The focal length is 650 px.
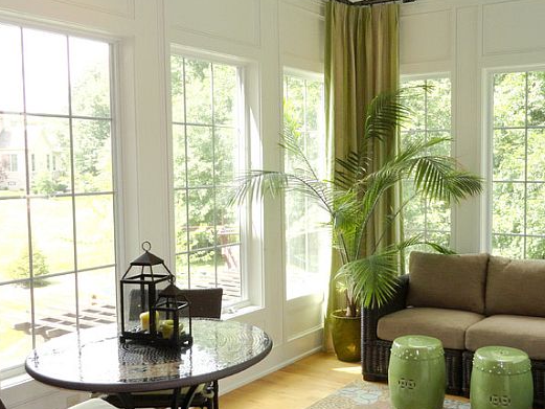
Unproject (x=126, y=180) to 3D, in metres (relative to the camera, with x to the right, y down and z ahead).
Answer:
(-0.81, -0.14, 3.77)

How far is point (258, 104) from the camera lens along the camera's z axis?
4.60 m

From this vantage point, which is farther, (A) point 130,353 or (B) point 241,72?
(B) point 241,72

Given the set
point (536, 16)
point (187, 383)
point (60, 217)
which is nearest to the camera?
point (187, 383)

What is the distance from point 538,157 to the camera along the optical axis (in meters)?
4.64

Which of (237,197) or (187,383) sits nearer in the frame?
(187,383)

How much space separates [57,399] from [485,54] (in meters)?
3.67

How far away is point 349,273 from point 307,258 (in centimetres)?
94

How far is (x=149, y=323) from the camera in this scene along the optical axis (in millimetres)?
2886

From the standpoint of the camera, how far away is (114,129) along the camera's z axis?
377 cm

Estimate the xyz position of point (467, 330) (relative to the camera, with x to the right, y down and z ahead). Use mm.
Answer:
(1225, 792, 3985)

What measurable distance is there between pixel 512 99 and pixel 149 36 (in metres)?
2.69

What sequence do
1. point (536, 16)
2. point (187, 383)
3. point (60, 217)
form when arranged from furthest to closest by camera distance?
point (536, 16)
point (60, 217)
point (187, 383)

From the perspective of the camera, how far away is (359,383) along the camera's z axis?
4429 millimetres

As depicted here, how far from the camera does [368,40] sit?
521cm

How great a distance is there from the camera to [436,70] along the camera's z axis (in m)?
5.02

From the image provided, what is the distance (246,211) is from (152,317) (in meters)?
1.90

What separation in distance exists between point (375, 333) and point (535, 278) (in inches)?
44.8

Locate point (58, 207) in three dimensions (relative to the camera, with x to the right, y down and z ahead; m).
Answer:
(-1.10, 0.02, 3.51)

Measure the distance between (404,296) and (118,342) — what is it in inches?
92.2

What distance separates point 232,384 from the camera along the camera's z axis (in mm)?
4382

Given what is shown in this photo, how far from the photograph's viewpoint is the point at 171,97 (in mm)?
3969

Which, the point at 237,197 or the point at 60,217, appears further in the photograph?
the point at 237,197
